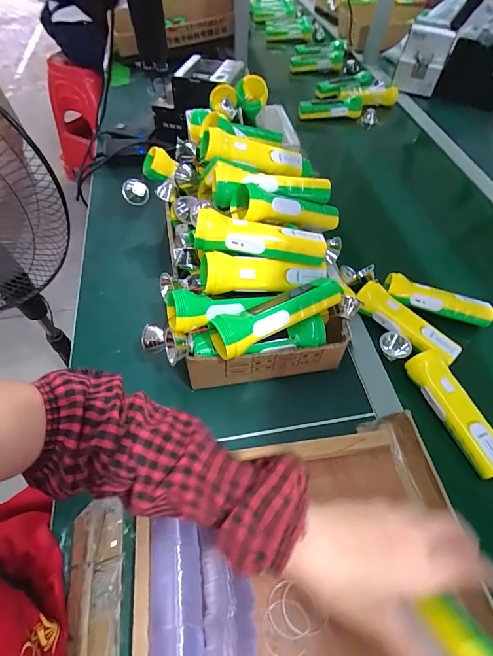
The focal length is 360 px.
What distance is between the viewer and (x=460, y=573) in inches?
9.90

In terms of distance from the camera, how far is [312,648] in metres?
0.34

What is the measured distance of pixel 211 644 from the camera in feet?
1.03

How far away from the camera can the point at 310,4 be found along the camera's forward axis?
50.83 inches

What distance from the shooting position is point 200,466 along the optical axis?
0.27 m

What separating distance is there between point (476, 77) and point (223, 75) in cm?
74.8

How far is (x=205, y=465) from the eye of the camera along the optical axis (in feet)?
0.88

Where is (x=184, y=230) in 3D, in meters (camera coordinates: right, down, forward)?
(-0.096, -0.151, 0.566)

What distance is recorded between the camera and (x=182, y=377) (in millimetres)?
489

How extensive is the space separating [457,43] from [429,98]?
0.13m

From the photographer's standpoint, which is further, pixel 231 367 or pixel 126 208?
pixel 126 208

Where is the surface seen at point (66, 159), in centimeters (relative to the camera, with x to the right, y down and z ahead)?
(-103.1, -96.8, 208.8)

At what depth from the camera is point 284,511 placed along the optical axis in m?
0.25

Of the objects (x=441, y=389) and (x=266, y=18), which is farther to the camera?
(x=266, y=18)

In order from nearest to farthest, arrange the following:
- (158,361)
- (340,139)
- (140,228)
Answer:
(158,361)
(140,228)
(340,139)

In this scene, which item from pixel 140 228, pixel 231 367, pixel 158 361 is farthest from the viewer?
pixel 140 228

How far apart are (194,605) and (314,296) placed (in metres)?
0.34

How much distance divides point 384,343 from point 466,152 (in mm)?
954

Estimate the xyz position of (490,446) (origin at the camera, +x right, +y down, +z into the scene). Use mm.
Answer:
(291, 141, 436)

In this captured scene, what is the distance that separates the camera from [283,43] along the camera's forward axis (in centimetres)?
141.6

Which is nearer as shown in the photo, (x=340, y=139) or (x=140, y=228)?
(x=140, y=228)

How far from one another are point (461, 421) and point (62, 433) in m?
0.45

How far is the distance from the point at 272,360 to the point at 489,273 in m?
1.11
